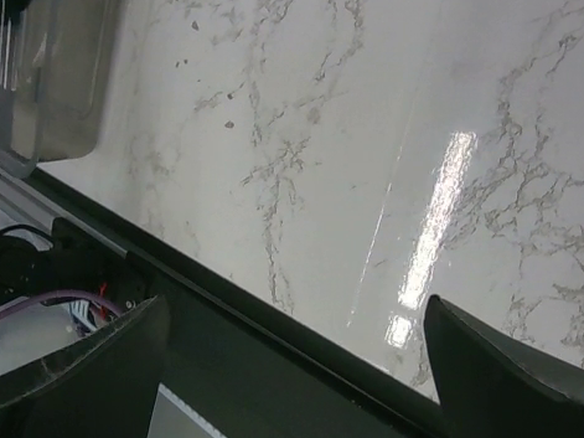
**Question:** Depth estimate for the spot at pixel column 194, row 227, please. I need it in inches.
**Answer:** The depth is 19.1 in.

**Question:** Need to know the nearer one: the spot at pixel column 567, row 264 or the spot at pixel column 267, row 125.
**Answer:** The spot at pixel column 567, row 264, by the look of it.

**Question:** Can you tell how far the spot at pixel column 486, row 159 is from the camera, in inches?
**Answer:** Looks like 12.3 in.

